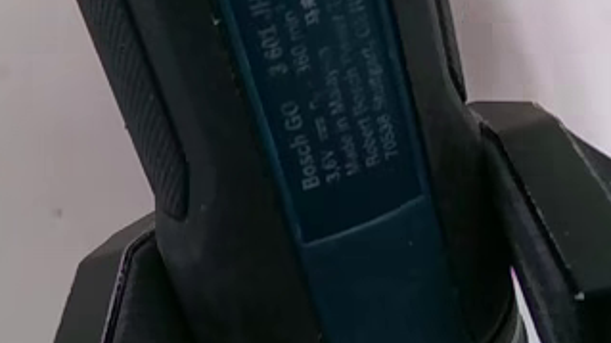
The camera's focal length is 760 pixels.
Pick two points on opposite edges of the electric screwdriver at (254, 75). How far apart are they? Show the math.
Actual span ≈ 3.1 cm
Edge pixels: (125, 121), (446, 7)
Span in pixels = √((446 − 125)² + (121 − 7)²) = 341 px
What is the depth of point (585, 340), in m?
0.062
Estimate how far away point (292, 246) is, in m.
0.068
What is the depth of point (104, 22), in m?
0.065
